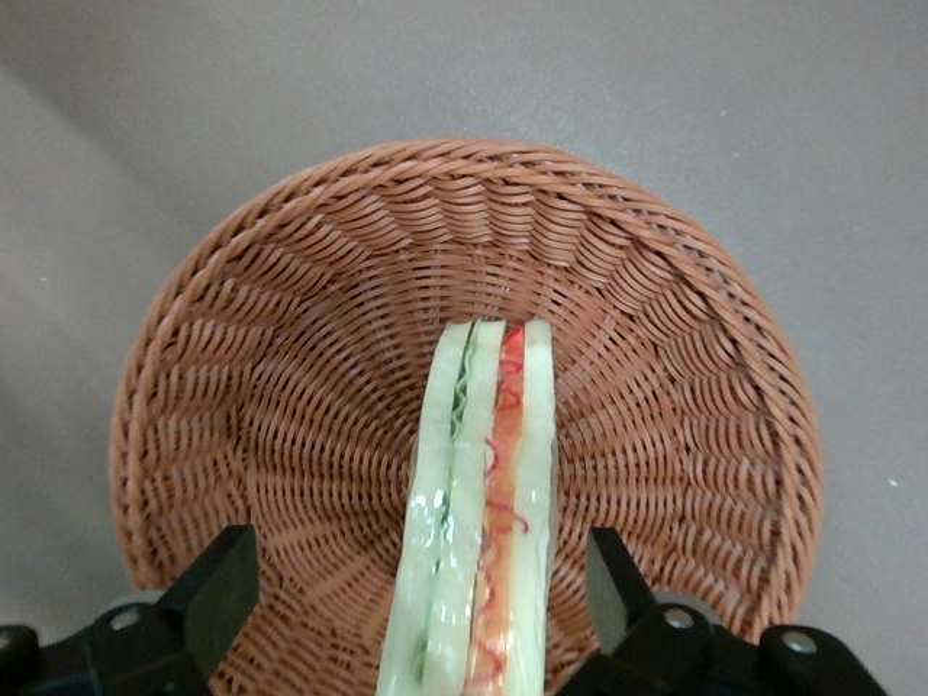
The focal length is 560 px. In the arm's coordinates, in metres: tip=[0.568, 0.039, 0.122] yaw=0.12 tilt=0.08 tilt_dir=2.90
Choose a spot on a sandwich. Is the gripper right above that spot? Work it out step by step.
Sandwich: pixel (485, 479)
Spot straight below the gripper: (439, 492)
Error right in the picture ~ 0.016 m
Error up in the picture ~ 0.004 m
Picture right, in the arm's axes = (cos(yaw), sin(yaw)) = (cos(0.12), sin(0.12)) = (0.993, 0.120)
Picture up, in the arm's axes = (-sin(yaw), cos(yaw)) = (-0.120, 0.993)
Move = error right * picture right + error up * picture up = 0.016 * (0.993, 0.120) + 0.004 * (-0.120, 0.993) = (0.015, 0.006) m
Goal = tip + move = (0.568, 0.039) + (0.015, 0.006) = (0.583, 0.045) m
Length of the move = sqrt(0.015**2 + 0.006**2) = 0.016 m
Lined up (within 0.02 m)? 0.016 < 0.02, so yes
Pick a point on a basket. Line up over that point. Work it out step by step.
Basket: pixel (292, 276)
Spot straight below the gripper: (439, 492)
Error right in the picture ~ -0.071 m
Error up in the picture ~ 0.075 m
Picture right, in the arm's axes = (cos(yaw), sin(yaw)) = (cos(0.12), sin(0.12)) = (0.993, 0.120)
Picture up, in the arm's axes = (-sin(yaw), cos(yaw)) = (-0.120, 0.993)
Move = error right * picture right + error up * picture up = -0.071 * (0.993, 0.120) + 0.075 * (-0.120, 0.993) = (-0.080, 0.066) m
Goal = tip + move = (0.568, 0.039) + (-0.080, 0.066) = (0.488, 0.105) m
Length of the move = sqrt((-0.080)**2 + 0.066**2) = 0.104 m
Lined up already (within 0.02 m)? 0.104 >= 0.02, so no
